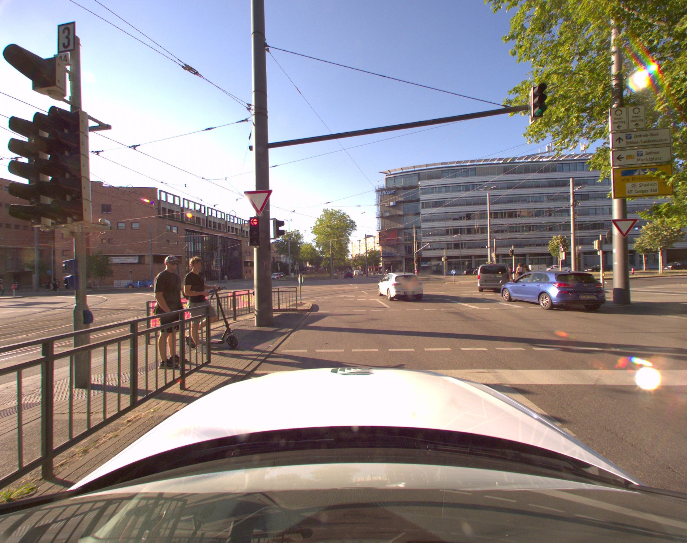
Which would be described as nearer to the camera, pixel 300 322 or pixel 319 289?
pixel 300 322

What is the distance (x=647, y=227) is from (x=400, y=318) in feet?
115

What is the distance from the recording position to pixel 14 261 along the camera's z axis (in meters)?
51.4

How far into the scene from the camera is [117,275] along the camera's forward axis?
52.1m

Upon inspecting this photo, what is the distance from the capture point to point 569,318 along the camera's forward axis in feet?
25.9

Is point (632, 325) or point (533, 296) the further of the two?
point (533, 296)

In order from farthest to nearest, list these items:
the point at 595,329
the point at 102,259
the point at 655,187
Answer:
the point at 102,259 → the point at 655,187 → the point at 595,329

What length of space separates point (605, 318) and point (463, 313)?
3849mm

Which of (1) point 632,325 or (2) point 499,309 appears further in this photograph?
(2) point 499,309

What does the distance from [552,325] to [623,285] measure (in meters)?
18.2

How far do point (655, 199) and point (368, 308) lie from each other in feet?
48.7

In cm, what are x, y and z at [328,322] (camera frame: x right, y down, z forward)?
(-61, 158, 785)

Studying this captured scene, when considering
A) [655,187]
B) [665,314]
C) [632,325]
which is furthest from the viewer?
[655,187]

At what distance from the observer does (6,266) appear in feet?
170

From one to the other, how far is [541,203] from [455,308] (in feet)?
206

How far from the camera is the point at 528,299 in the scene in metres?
10.7

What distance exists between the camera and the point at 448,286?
21.9 m

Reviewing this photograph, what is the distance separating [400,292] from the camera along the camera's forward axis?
12.5m

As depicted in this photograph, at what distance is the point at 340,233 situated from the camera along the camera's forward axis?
74299 mm

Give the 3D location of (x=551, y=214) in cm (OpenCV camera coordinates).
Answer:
(4527, -1219, 5713)

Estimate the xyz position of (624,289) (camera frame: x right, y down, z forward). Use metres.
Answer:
(16.44, 1.16, 15.30)

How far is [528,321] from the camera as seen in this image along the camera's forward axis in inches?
296

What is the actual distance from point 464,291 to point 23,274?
278 ft
